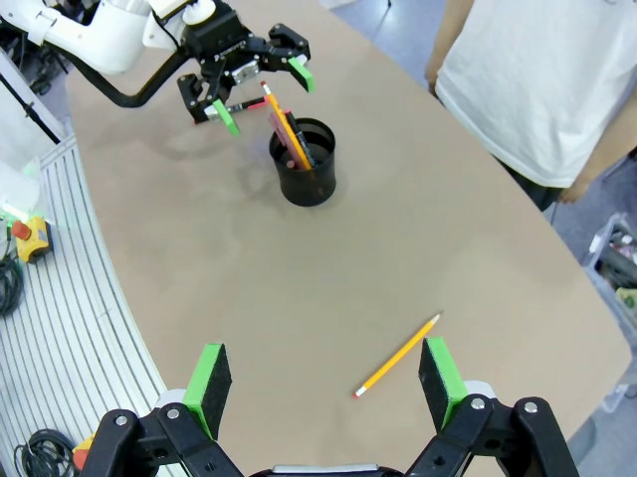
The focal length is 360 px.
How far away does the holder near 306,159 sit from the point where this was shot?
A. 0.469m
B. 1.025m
A. 0.469m
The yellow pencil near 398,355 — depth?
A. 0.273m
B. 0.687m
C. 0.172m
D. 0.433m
D. 0.433m
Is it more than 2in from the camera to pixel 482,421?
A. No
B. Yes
B. Yes
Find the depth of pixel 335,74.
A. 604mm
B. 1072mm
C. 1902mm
A. 604mm
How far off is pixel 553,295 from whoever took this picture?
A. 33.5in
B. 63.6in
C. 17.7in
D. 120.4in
C. 17.7in
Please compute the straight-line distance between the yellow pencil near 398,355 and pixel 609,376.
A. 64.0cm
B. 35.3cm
B. 35.3cm
